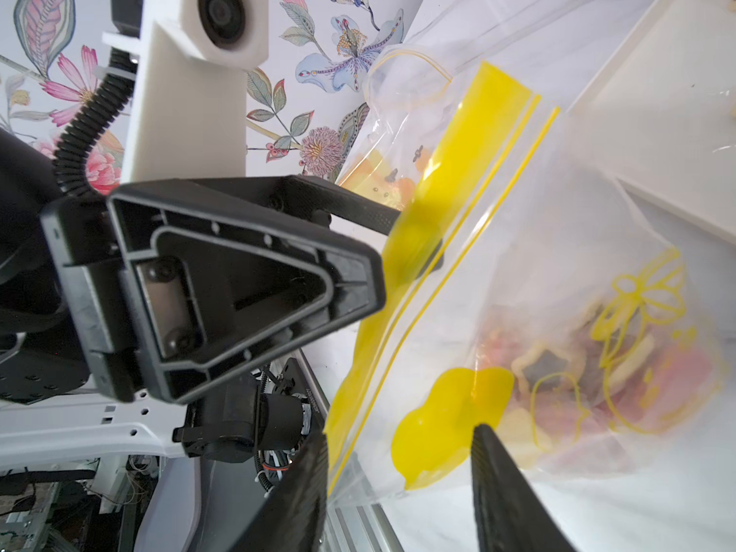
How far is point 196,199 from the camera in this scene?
98 mm

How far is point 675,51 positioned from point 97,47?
656 millimetres

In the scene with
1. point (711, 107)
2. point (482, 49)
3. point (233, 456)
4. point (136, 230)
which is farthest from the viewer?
point (482, 49)

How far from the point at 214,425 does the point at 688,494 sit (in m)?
0.387

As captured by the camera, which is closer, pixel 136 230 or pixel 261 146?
pixel 136 230

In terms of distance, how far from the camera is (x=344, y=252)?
8.5 centimetres

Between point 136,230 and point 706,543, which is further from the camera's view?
point 706,543

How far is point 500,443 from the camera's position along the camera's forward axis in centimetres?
8.5

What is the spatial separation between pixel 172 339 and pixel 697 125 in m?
0.318

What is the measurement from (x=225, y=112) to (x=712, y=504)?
29.3 centimetres

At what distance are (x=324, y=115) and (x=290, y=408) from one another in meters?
0.485

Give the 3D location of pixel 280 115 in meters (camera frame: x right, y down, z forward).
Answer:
(-0.154, -0.269, 0.595)

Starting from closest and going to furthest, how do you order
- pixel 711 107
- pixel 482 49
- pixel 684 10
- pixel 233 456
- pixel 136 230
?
1. pixel 136 230
2. pixel 711 107
3. pixel 684 10
4. pixel 233 456
5. pixel 482 49

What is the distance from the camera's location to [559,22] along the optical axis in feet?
1.055

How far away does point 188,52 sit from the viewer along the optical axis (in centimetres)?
11.7

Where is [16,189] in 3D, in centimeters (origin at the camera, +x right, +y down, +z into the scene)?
(-14.4, -3.3, 14.6)

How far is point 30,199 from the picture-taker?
0.149m

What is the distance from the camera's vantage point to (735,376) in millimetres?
161

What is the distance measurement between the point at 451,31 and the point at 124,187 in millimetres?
527

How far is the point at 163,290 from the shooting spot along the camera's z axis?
10.5 centimetres

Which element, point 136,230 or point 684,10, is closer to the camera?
point 136,230

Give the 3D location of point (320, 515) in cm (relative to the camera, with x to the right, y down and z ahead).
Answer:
(-1.2, 6.1, 9.2)

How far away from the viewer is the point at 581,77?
0.283 m
